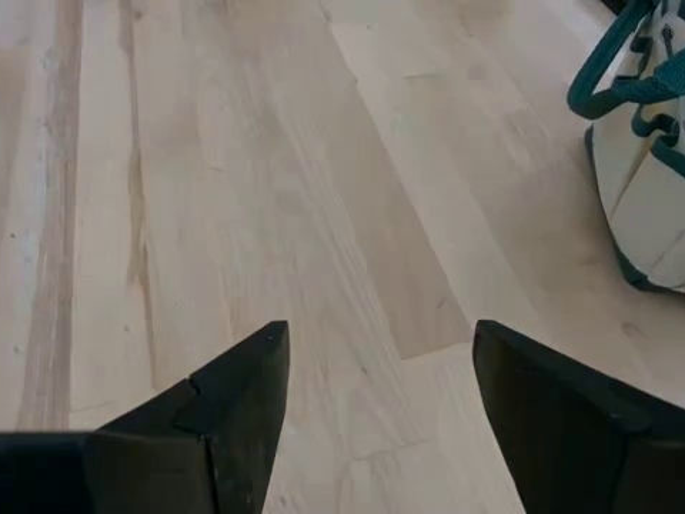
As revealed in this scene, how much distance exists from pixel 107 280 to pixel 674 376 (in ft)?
1.16

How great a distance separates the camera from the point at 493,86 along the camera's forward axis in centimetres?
41.7

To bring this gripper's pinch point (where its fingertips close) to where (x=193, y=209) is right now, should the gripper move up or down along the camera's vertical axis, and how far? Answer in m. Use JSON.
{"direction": "up", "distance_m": 0.053}

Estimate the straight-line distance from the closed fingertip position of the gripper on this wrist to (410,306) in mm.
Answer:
188

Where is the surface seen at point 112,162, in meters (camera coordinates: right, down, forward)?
(-0.177, -0.073, 0.350)

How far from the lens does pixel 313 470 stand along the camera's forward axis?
24.0cm

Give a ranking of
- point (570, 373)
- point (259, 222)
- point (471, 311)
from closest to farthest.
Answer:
point (570, 373) < point (471, 311) < point (259, 222)

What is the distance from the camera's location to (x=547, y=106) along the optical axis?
0.41 m

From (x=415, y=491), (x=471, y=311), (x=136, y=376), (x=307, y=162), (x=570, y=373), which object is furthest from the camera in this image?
(x=307, y=162)

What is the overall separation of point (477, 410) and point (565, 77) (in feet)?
1.09

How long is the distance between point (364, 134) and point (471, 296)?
16.0 centimetres

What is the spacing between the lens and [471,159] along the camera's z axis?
1.203 ft

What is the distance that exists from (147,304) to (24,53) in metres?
0.31

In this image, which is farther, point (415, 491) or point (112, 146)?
point (112, 146)

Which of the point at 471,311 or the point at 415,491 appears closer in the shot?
the point at 415,491

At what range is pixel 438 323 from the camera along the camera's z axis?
11.36 inches

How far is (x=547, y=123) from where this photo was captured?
394mm

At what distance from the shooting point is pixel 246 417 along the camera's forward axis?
0.236ft

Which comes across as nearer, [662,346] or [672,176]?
[672,176]

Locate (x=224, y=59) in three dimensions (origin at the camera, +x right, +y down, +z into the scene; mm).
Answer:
(-109, -182, 423)

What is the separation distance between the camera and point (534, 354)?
0.09 m

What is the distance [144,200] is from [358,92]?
203 mm

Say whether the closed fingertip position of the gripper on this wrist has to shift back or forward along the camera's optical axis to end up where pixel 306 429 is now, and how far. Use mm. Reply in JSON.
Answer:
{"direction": "forward", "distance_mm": 141}

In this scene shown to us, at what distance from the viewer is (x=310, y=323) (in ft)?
0.93

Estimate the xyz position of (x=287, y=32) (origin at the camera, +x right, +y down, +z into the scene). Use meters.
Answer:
(-0.054, -0.220, 0.451)

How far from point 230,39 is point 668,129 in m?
0.37

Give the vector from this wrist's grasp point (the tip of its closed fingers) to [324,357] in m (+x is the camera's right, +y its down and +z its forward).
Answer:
(-0.019, 0.040, 0.164)
